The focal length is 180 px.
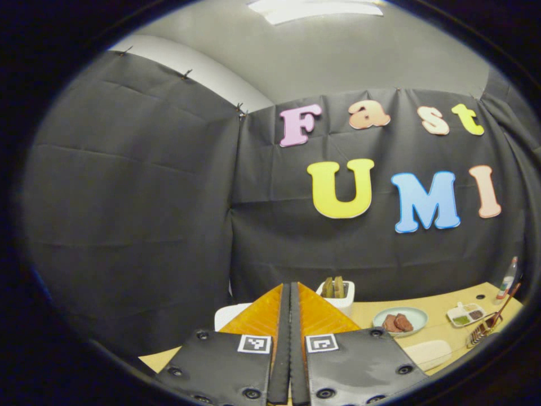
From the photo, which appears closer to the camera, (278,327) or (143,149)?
(278,327)

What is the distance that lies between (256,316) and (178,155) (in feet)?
3.28

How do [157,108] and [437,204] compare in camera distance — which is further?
[157,108]

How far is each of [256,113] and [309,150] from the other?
67.6 cm

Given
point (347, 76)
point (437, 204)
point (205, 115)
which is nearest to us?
point (437, 204)

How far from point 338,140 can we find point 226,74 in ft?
6.91

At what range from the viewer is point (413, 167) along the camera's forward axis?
2.090ft

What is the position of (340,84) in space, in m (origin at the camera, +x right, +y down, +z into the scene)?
(0.959, -1.971, 1.935)

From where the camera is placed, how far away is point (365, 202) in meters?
0.75

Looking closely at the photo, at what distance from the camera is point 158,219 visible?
750 mm

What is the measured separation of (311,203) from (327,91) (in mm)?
2424

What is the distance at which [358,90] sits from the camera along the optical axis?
2.810 ft

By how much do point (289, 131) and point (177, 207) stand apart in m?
0.85

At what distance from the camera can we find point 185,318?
2.409 feet

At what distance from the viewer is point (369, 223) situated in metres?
0.72

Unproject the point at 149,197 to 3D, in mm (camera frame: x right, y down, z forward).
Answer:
(-580, -31, 715)

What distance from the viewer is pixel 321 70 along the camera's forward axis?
1.75 metres

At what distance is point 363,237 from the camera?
0.73 meters

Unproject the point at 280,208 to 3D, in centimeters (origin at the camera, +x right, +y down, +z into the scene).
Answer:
(5.3, 3.3, 97.8)

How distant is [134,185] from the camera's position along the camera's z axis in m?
0.65

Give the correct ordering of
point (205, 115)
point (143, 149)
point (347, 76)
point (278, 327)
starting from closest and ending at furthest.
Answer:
point (278, 327)
point (143, 149)
point (205, 115)
point (347, 76)

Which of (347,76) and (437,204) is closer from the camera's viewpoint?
(437,204)

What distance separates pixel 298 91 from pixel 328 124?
6.661 ft
